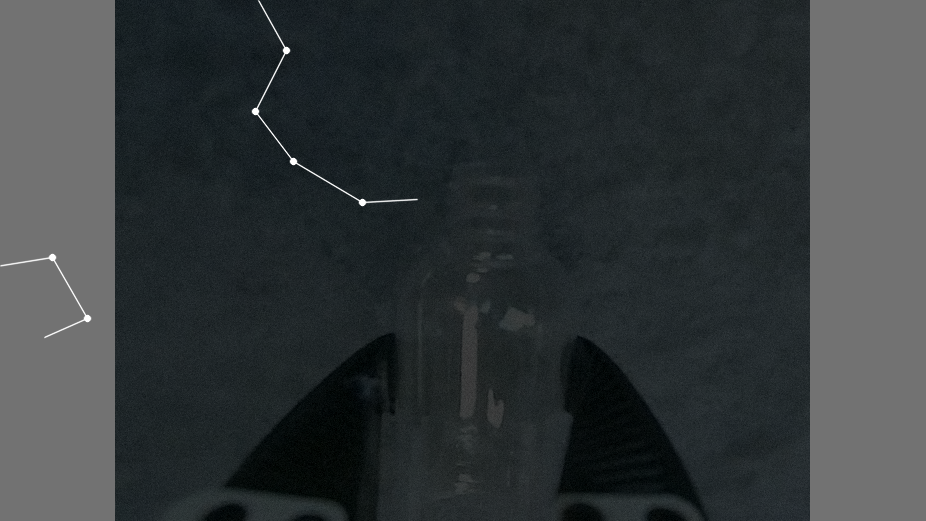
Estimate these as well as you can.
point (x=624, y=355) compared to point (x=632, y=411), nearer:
point (x=632, y=411)
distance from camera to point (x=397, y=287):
129 mm
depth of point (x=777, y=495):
156 mm
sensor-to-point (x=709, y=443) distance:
148 mm
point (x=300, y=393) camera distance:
149 mm
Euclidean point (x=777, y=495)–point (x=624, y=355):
75 mm
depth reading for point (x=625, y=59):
105 mm
